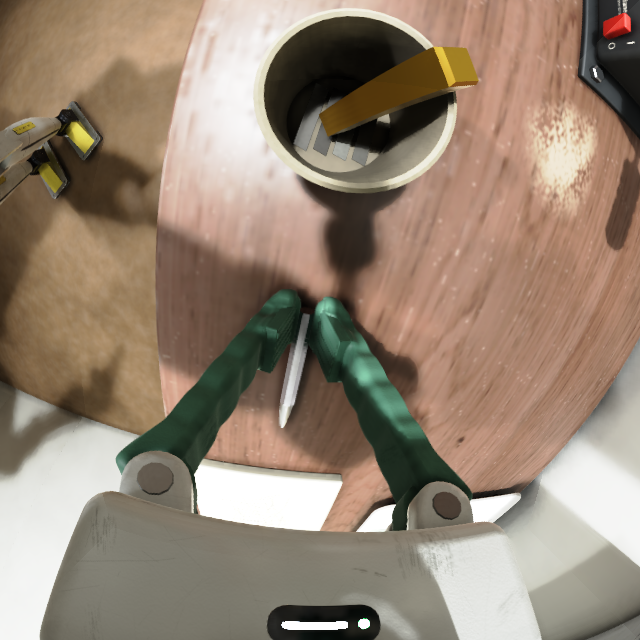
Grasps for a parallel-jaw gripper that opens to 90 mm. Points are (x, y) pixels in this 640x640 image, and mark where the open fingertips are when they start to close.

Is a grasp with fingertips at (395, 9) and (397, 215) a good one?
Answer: Yes

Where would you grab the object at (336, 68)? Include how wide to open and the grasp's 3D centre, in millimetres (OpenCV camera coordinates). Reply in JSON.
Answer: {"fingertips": [[244, 48], [451, 175]], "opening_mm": 83, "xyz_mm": [11, -69, 81]}

